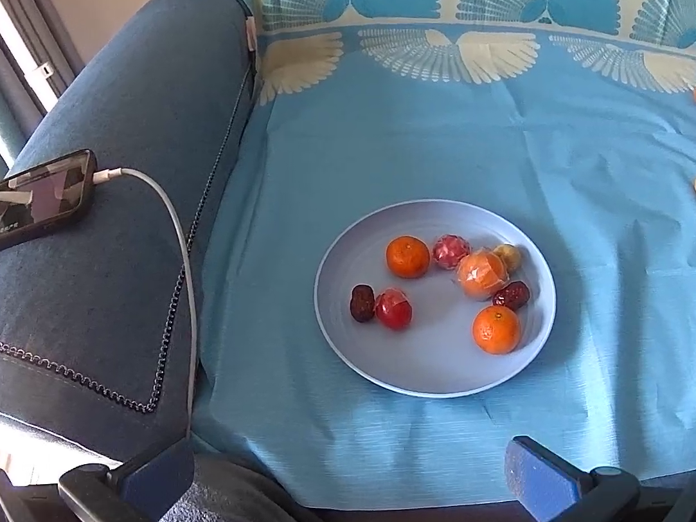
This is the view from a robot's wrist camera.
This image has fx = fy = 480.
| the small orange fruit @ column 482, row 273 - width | 4.0cm |
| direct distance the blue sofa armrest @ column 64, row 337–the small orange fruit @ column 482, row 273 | 31.2cm |
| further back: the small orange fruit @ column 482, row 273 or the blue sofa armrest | The small orange fruit |
